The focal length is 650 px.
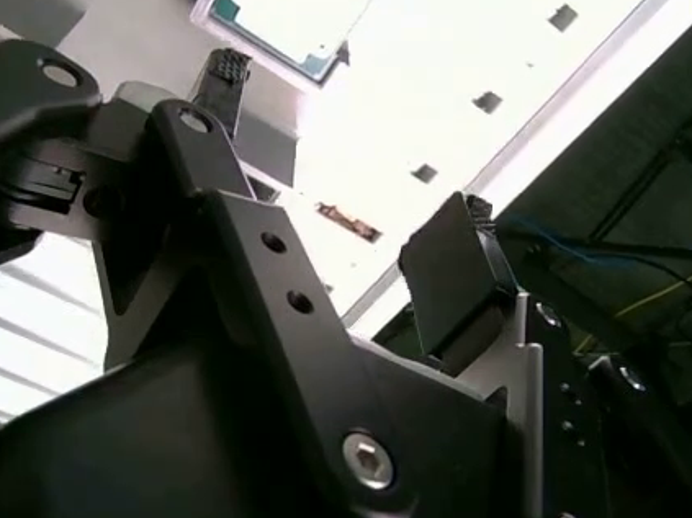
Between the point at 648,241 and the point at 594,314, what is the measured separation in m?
0.193

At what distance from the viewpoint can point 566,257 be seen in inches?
51.62

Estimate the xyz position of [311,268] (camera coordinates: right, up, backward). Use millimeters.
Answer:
(-5, -1, -94)

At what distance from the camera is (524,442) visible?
9.1cm

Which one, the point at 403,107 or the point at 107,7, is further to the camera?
the point at 403,107

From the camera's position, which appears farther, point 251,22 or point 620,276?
point 620,276

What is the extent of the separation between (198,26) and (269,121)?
4.9cm

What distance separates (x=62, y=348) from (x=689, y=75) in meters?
1.078

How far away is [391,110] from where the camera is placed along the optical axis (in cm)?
27.2

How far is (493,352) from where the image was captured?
0.122m

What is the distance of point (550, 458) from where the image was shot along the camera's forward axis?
0.088 m

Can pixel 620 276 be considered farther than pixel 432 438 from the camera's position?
Yes

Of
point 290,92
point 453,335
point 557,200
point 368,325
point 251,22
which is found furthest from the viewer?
point 557,200

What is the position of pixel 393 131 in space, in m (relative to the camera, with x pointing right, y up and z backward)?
(0.019, 0.053, -0.278)

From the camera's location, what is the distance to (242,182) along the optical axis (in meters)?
0.105

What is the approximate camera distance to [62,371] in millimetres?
361

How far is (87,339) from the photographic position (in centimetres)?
34.7

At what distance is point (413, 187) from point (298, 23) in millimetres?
94

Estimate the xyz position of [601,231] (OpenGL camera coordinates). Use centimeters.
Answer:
(47.5, 5.0, -125.8)

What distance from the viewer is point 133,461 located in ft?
0.205

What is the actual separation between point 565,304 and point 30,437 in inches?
55.49

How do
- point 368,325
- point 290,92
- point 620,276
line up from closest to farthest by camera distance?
point 290,92
point 368,325
point 620,276

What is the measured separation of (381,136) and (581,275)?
1.161 meters
